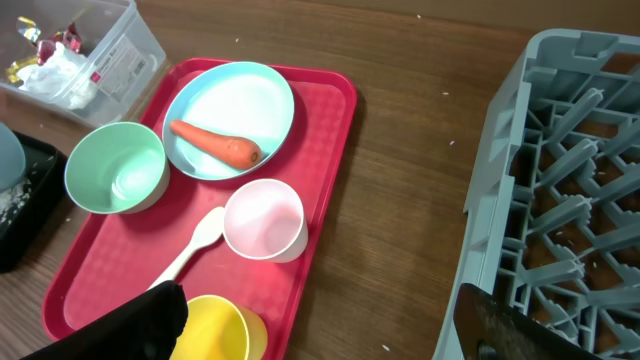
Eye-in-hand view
Camera-to-carrot at (216, 143) range? Report lengths in mm.
I'd say 398 mm.
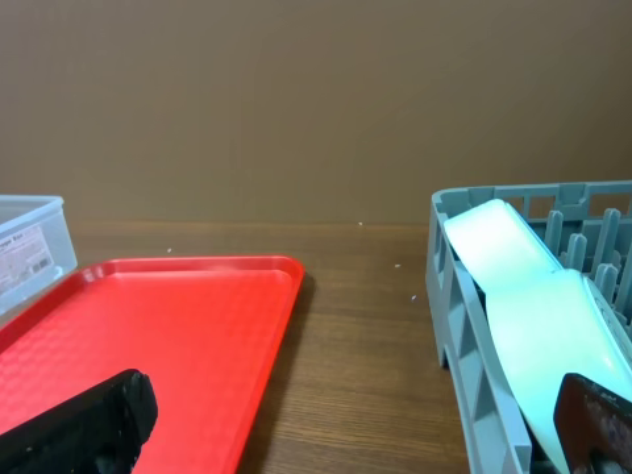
Camera-to-red tray at (133, 331) range? Report lengths in mm.
I'd say 455 mm.
